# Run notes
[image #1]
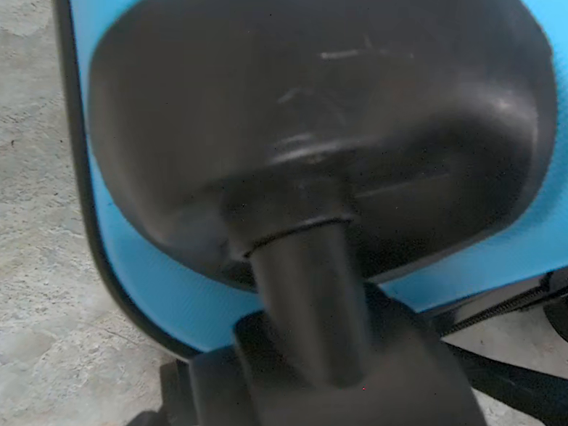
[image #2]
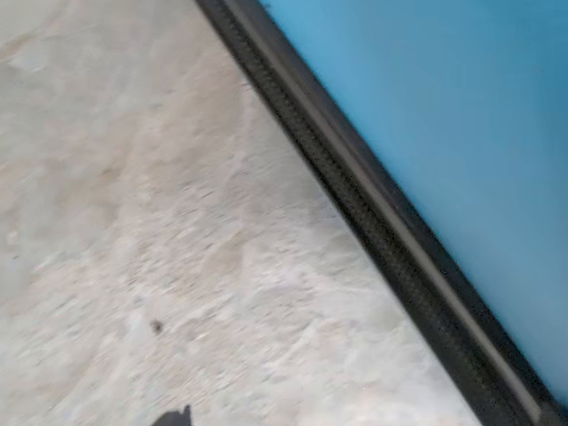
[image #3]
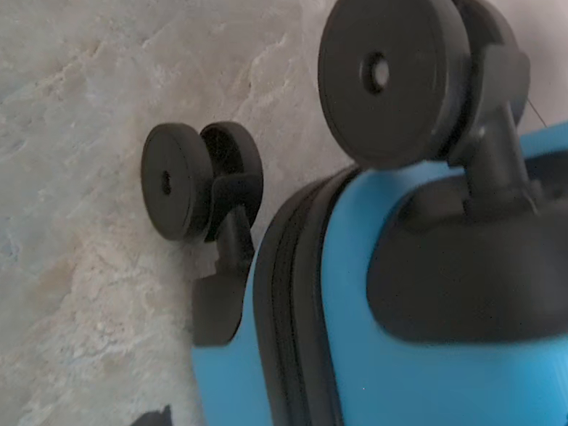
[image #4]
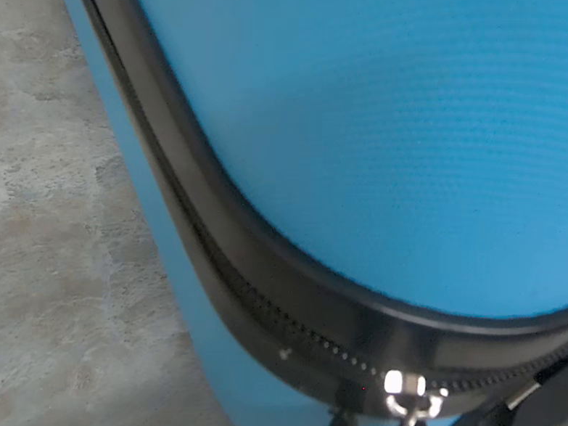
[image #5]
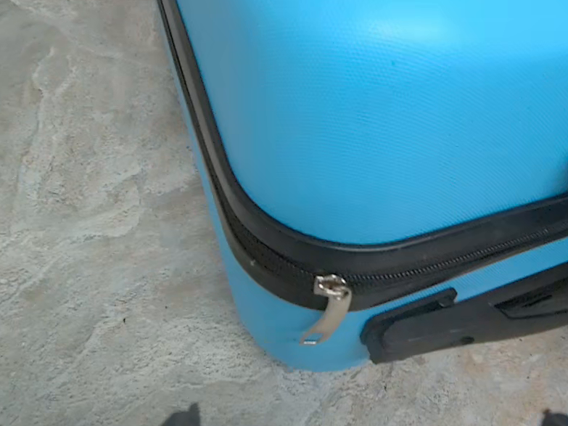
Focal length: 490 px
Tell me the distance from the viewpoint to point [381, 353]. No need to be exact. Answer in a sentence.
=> The range from the camera to point [381, 353] is 223mm.
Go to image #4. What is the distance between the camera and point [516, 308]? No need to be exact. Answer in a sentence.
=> The range from the camera to point [516, 308] is 78mm.
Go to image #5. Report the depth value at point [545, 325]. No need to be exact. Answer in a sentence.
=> The distance between the lens and point [545, 325] is 239mm.
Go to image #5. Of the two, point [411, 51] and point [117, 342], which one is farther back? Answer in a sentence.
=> Of point [411, 51] and point [117, 342], the more distant from the viewpoint is point [117, 342].
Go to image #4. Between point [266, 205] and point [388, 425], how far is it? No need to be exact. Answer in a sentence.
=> The direct distance between point [388, 425] and point [266, 205] works out to 43mm.
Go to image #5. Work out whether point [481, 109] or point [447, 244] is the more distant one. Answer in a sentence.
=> When point [481, 109] and point [447, 244] are compared by camera distance, the farther is point [447, 244].
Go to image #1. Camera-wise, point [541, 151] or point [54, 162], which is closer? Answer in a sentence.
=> Comparing point [541, 151] and point [54, 162], the smaller distance from the camera belongs to point [541, 151].
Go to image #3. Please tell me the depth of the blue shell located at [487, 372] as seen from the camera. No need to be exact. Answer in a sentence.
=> The estimated depth of the blue shell located at [487, 372] from the camera is 130mm.
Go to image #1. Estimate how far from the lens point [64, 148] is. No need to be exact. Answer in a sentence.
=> From where the picture was taken, point [64, 148] is about 276mm away.
